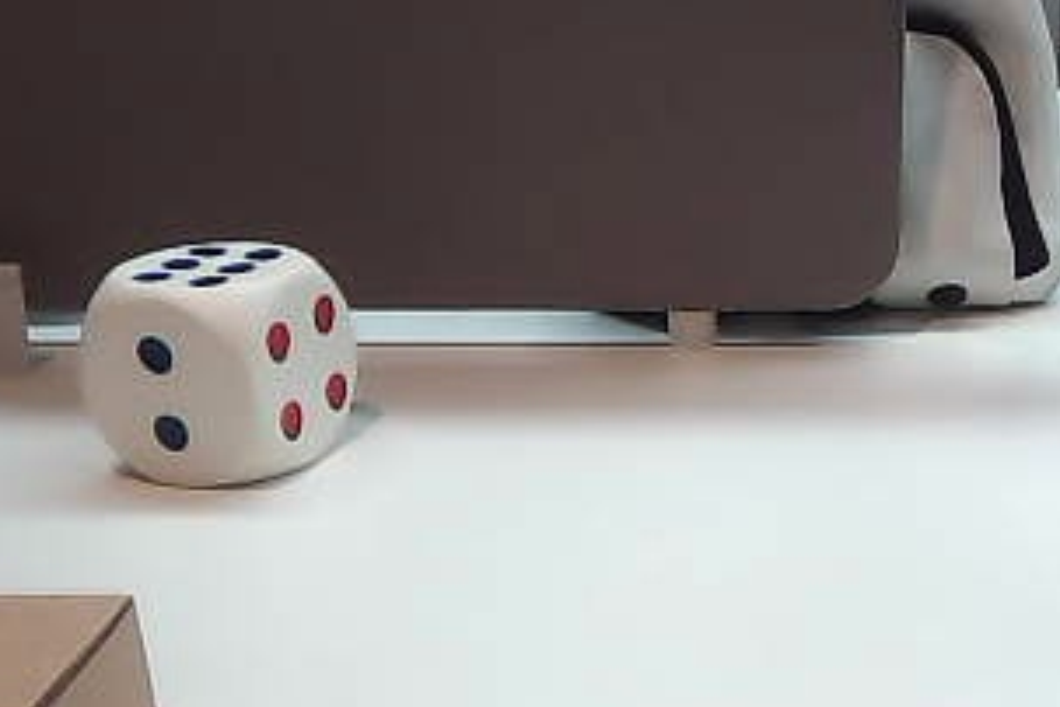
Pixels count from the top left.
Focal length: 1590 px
Is the white die less than 8.4 cm wide?
A: Yes B: No
Answer:
B: No
right or left: to end up in the horizontal centre of the frame, which way does the white die move?
A: right B: left
Answer:
A: right
